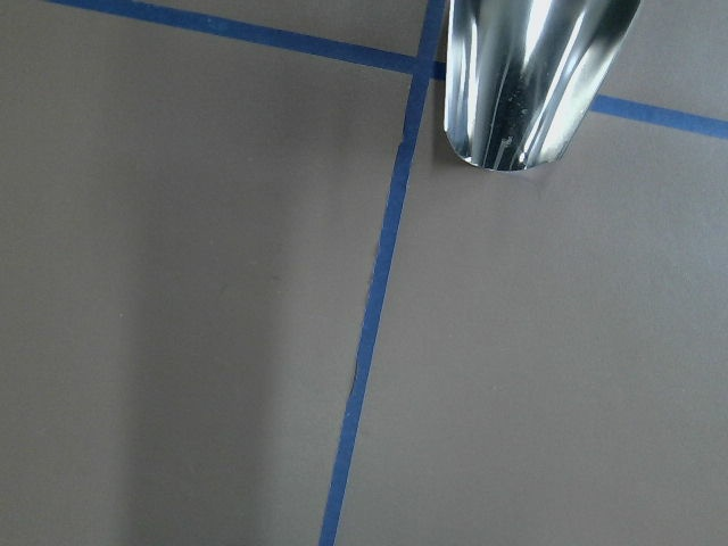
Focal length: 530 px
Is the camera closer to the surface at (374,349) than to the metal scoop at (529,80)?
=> No
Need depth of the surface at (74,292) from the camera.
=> Approximately 321 mm
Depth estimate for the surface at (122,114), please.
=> Approximately 308 mm
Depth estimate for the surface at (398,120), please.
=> Approximately 309 mm
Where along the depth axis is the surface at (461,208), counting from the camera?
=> Approximately 316 mm
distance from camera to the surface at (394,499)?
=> Approximately 338 mm
